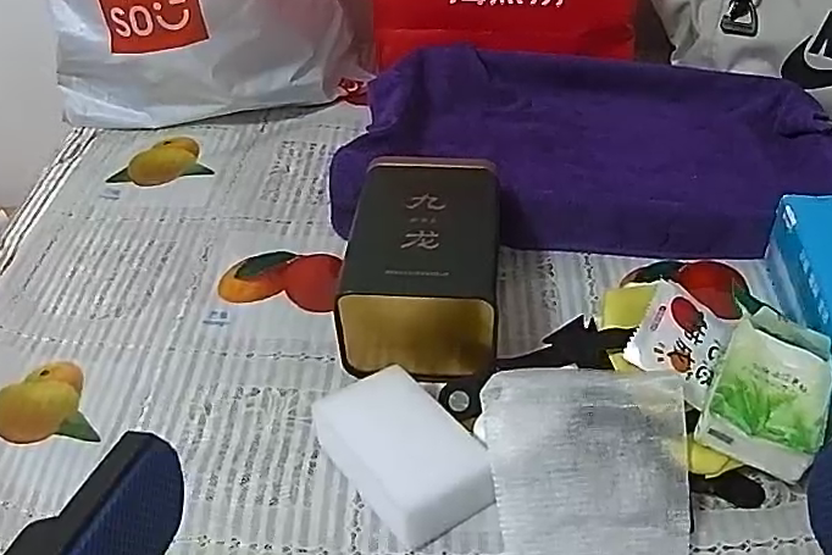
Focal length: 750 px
Q1. To separate the snack packets at 725,370 from the white sponge by inserting the gripper between them, on which side of the snack packets at 725,370 does it enter in the image, left or right?
A1. left

Q2. If the white sponge started tipping sideways toward the snack packets at 725,370, which side of the white sponge, left or right as the camera sees it, would need a brace?
A2. right

